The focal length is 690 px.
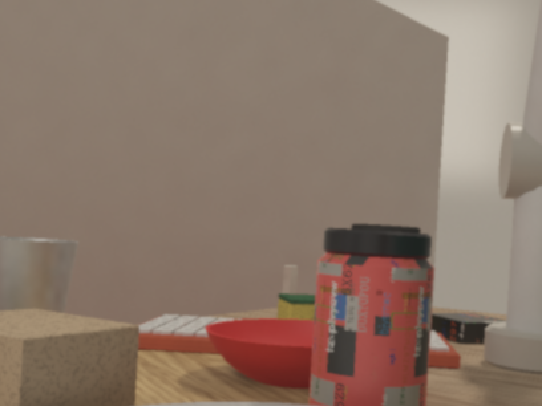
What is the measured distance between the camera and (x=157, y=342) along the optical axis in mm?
616

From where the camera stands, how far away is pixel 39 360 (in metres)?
0.326

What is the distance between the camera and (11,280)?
0.594 meters

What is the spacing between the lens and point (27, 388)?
32.1 cm

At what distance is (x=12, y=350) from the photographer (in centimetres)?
32.3

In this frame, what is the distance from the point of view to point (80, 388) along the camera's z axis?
34.5cm

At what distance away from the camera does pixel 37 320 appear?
1.233 ft
